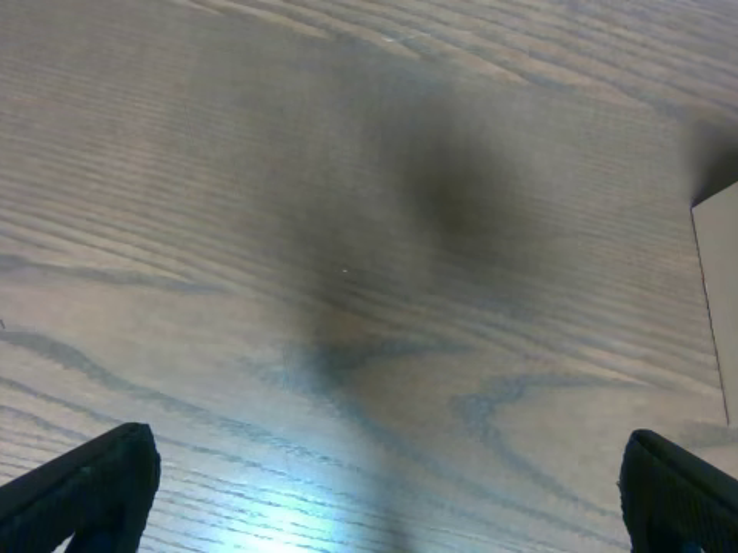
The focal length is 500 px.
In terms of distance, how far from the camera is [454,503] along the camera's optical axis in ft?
0.87

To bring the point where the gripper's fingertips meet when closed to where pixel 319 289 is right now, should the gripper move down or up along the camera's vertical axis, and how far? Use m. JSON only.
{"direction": "up", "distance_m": 0.026}

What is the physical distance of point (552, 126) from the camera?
321 mm

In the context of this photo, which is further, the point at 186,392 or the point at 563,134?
the point at 563,134

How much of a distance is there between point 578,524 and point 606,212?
0.601 feet

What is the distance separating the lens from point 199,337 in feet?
0.94

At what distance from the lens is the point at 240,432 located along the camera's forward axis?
274 mm

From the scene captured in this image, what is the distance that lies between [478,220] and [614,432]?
0.14 metres

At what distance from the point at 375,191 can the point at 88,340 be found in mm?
186

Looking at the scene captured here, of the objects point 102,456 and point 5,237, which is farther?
point 5,237

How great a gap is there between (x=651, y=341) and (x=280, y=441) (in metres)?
0.22

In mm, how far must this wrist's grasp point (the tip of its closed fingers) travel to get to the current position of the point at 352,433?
187

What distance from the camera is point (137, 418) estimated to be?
27.5 centimetres

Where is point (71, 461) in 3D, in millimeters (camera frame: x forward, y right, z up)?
(76, -45, -28)

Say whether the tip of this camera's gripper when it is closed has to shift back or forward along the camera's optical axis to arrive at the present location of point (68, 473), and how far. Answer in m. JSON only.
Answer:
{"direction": "back", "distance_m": 0.022}

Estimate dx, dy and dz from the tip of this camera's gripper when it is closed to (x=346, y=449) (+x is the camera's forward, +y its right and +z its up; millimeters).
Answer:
(177, -14, -60)

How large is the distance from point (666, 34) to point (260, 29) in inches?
11.07

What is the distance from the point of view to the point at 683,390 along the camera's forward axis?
282 mm

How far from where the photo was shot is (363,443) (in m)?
0.27

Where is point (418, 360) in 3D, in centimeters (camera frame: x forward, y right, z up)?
(28.4, 2.9, -4.8)

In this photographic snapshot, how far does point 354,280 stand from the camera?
0.29 m

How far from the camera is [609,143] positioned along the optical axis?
12.56 inches

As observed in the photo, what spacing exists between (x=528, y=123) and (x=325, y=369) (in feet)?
0.67

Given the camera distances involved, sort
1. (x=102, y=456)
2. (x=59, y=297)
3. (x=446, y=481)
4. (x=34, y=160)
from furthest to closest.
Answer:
(x=34, y=160)
(x=59, y=297)
(x=446, y=481)
(x=102, y=456)

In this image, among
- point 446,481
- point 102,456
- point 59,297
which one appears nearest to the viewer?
point 102,456

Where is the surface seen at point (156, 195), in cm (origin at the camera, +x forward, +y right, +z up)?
(30.6, -12.9, 4.9)

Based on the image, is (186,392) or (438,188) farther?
(438,188)
